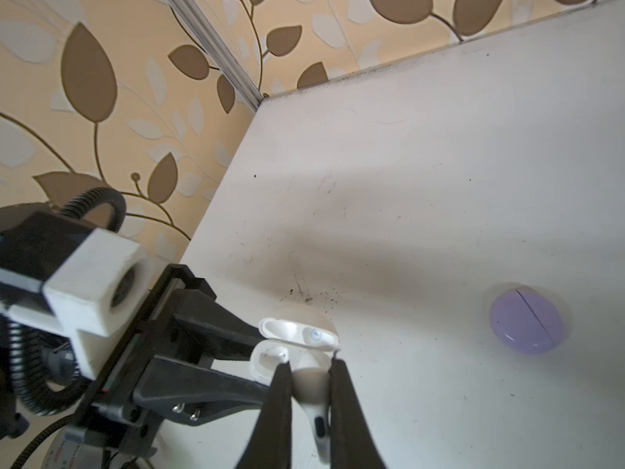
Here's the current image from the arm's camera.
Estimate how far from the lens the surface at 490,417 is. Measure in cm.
Roughly 22.6 cm

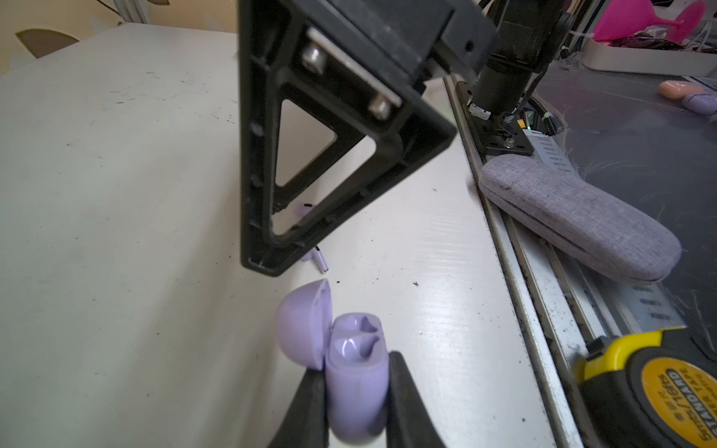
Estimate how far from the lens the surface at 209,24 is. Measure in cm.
Roughly 61.3 cm

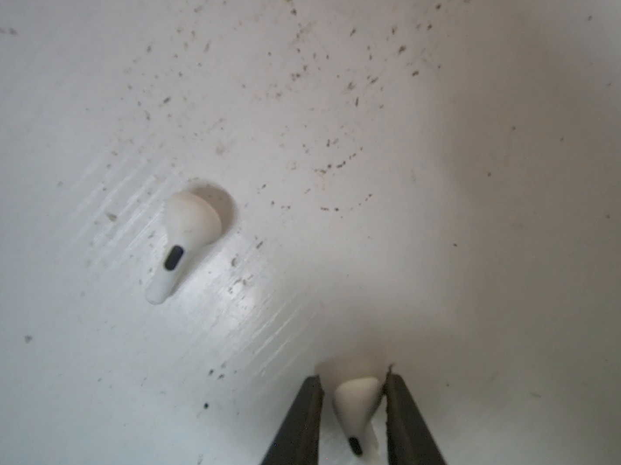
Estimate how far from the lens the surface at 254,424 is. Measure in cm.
Roughly 10.3 cm

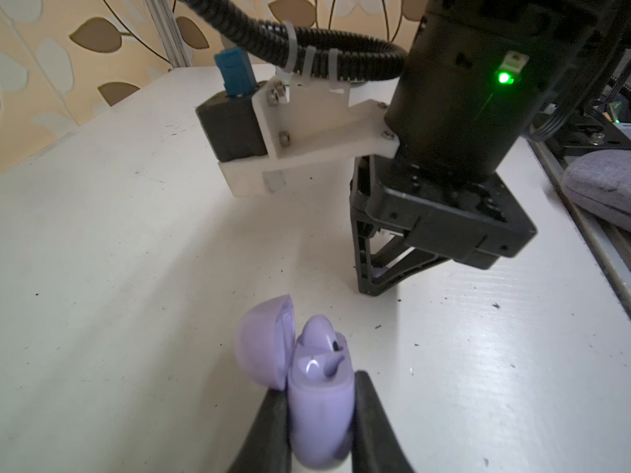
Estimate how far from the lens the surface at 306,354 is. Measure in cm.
Roughly 8.8 cm

